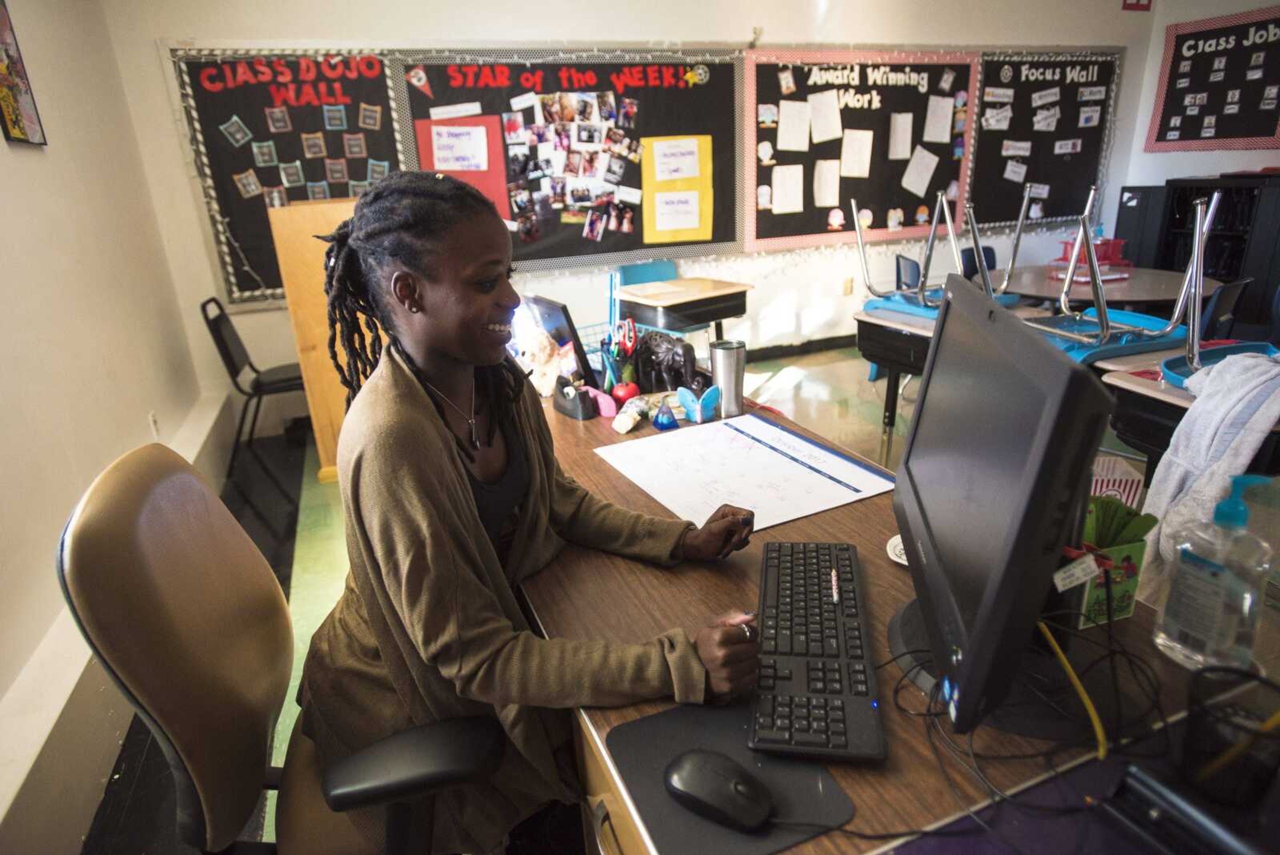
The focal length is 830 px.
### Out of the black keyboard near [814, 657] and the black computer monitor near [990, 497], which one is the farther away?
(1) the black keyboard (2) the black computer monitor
(1) the black keyboard

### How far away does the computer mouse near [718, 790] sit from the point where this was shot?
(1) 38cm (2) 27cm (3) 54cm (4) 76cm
(4) 76cm

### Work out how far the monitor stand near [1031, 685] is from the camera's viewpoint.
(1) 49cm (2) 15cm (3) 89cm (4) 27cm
(3) 89cm

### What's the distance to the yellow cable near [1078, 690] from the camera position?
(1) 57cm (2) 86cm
(2) 86cm

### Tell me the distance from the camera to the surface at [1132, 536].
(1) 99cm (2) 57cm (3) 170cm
(1) 99cm

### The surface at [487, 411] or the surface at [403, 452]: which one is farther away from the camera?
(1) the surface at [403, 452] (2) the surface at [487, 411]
(2) the surface at [487, 411]

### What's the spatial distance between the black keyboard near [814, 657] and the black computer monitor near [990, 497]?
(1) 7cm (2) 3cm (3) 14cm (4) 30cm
(4) 30cm

